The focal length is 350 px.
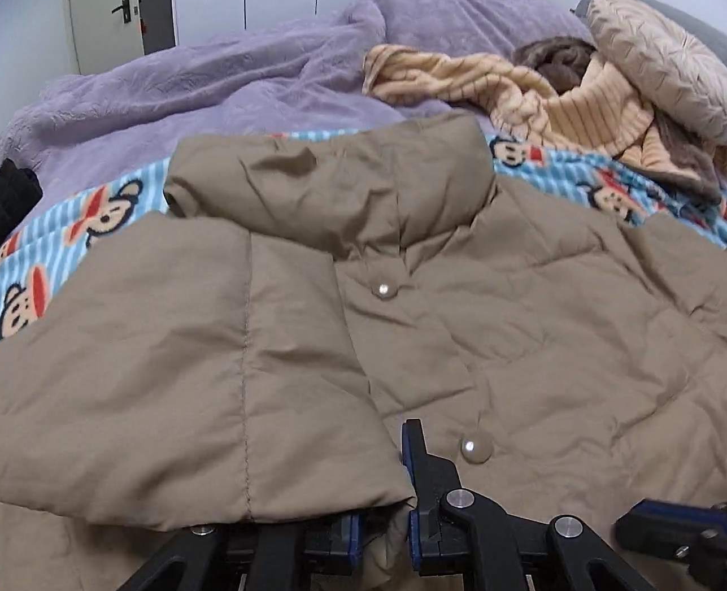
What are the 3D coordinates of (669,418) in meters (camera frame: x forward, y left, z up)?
(0.135, -0.178, -0.066)

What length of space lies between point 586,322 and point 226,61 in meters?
0.58

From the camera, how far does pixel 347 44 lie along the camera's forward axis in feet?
1.51

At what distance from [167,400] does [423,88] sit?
0.50 meters

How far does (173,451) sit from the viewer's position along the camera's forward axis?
0.224 feet

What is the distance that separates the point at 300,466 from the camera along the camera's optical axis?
7.3 centimetres

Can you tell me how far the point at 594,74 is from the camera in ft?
1.25

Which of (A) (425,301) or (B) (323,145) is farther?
(B) (323,145)

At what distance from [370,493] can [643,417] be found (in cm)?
17.1

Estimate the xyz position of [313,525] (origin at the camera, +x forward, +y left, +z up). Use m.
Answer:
(0.066, 0.012, -0.051)

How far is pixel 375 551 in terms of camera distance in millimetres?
89

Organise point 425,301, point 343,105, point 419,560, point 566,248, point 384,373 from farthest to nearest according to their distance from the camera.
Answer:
point 343,105, point 566,248, point 425,301, point 384,373, point 419,560

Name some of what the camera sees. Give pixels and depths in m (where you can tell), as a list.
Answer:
- purple blanket (243, 85): 0.442 m
- khaki padded jacket (554, 351): 0.174 m
- striped beige garment (554, 102): 0.392 m
- round cushion (667, 62)
- monkey-print sheet (17, 305)

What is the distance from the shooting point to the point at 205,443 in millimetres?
72

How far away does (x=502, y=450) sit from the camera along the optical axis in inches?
5.29

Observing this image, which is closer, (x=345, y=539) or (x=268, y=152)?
(x=345, y=539)

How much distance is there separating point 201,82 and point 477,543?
604mm

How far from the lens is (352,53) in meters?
0.46
